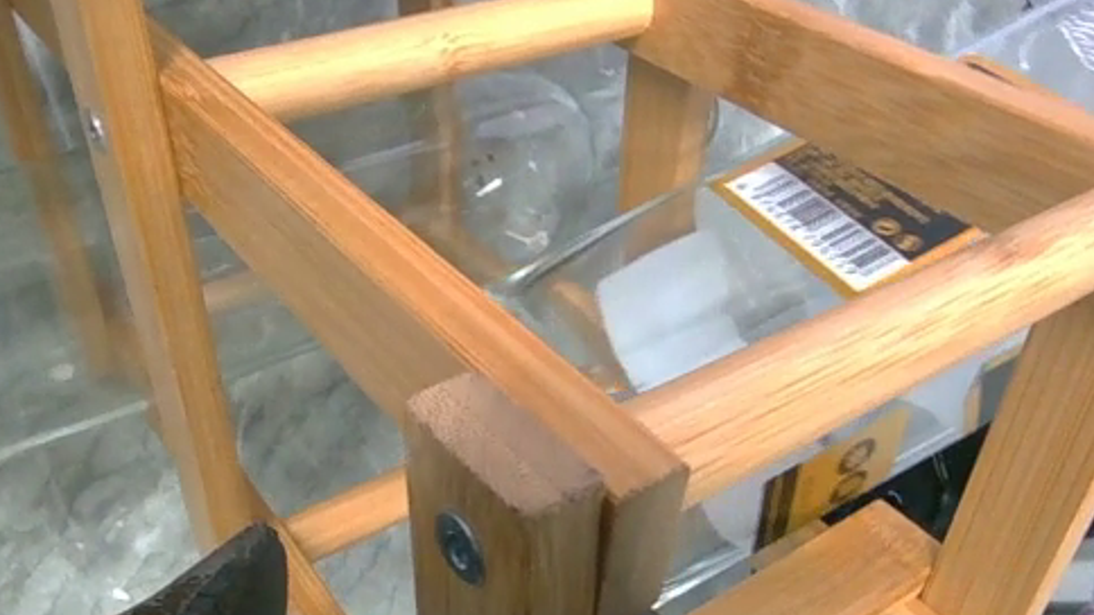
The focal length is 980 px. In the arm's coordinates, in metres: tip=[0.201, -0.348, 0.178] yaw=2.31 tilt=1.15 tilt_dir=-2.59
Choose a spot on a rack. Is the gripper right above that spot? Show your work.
Rack: at (541, 489)
Going straight down, the gripper lands at: (409, 548)
Gap right in the image ≈ -0.011 m (measured parallel to the ground, though from here the point appears right of the landing spot)
Gap up in the image ≈ -0.001 m
Image right, in the arm's axes = (cos(yaw), sin(yaw)) = (cos(2.31), sin(2.31)) = (-0.674, 0.739)
Image up, in the arm's axes = (-sin(yaw), cos(yaw)) = (-0.739, -0.674)
Move = gap right × image right + gap up × image up = -0.011 × (-0.674, 0.739) + (-0.001) × (-0.739, -0.674) = (0.008, -0.007) m
Goal = tip + move = (0.201, -0.348) + (0.008, -0.007) = (0.209, -0.355) m
Length of the move = √(0.008² + (-0.007)²) = 0.011 m
Lined up (within 0.02 m)? 0.011 < 0.02, so yes
